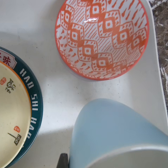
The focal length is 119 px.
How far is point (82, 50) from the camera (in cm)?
19.5
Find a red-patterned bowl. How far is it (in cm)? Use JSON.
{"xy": [101, 34], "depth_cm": 19.3}
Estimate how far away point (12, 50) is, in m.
0.213
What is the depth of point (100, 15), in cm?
18.2
